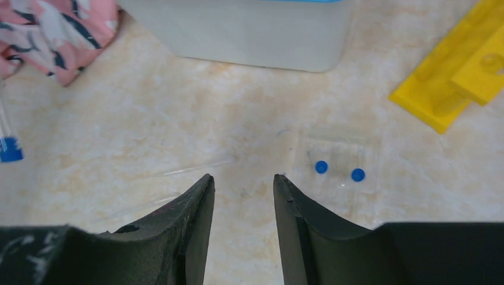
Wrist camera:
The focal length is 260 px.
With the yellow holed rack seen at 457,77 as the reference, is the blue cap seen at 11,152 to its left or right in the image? left
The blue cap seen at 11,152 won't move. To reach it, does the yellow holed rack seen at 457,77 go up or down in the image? down
